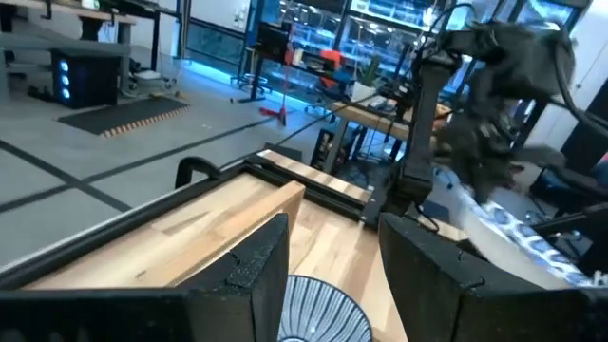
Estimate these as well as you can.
Does the small bowl seen at [323, 309] sit beyond the 0.68 m mark from the camera? (Y/N)
N
Estimate the distance from the camera to pixel [103, 79]. (in m) Just the number.
3.00
From where the camera is, is pixel [395, 318] the more distant one compared to pixel [316, 34]? (Y/N)
N
How far are pixel [351, 203] and the small bowl seen at [323, 309] from each other (m)? Just the number.
0.43
Tell me if pixel [351, 203] is beyond 1.7 m from the camera. (Y/N)
N
Range to pixel [257, 161] (m)? Just the number.
0.80
